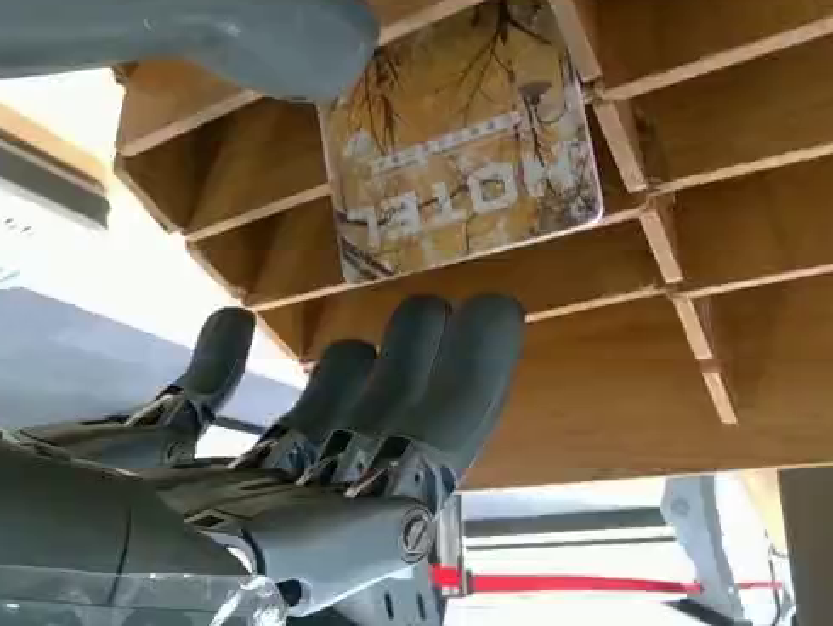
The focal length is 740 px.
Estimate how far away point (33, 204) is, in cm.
29.4
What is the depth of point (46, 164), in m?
0.304
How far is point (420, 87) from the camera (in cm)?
14.0
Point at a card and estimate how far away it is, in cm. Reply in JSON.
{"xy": [464, 135], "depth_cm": 13.6}
